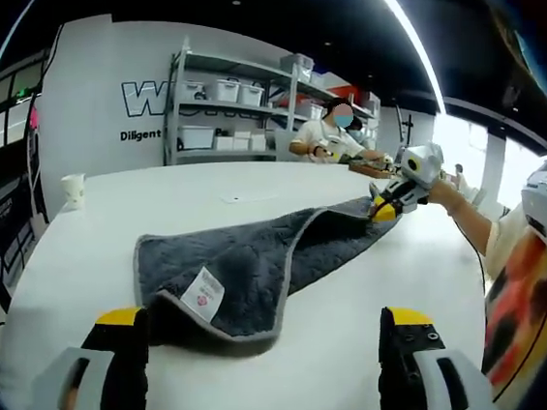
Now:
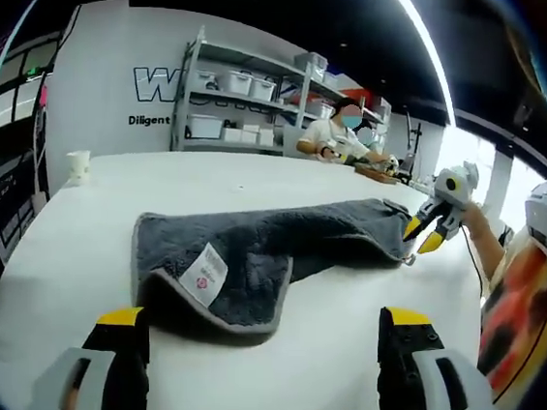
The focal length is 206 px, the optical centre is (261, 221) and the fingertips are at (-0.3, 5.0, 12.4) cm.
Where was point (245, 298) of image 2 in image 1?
[245, 310]
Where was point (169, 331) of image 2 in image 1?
[175, 348]
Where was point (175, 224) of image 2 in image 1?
[174, 245]
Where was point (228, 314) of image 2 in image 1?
[230, 327]
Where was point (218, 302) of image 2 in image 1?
[219, 316]
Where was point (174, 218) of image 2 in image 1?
[172, 237]
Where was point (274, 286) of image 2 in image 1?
[273, 296]
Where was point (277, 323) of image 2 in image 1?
[278, 330]
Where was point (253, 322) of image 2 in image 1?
[254, 331]
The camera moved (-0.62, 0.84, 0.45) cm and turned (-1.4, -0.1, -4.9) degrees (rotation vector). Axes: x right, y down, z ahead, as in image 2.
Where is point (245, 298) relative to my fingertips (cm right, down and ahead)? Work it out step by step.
Match in image 1: (245, 310)
Lens distortion: small
Corrected for the turn = (245, 310) rotated by (1.4, 0.1, 4.9) degrees = (238, 302)
Shift in x = 238 − 245 = -7 px, too small to triangulate
Depth by eye ≈ 17.2 cm
Right of the camera ≈ -1.4 cm
Down from the camera ≈ 6.8 cm
Offset = (right, down, depth) − fingertips = (-1.4, 6.8, 17.2) − (-0.3, 5.0, 12.4) = (-1.1, 1.8, 4.8) cm
Between the fingers? no
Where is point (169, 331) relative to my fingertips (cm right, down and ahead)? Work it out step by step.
Match in image 1: (175, 348)
Lens distortion: too large to triangulate
Depth by eye ≈ 13.6 cm
Right of the camera ≈ -7.3 cm
Down from the camera ≈ 8.9 cm
Offset = (right, down, depth) − fingertips = (-7.3, 8.9, 13.6) − (-0.3, 5.0, 12.4) = (-7.0, 3.9, 1.2) cm
Between the fingers? no
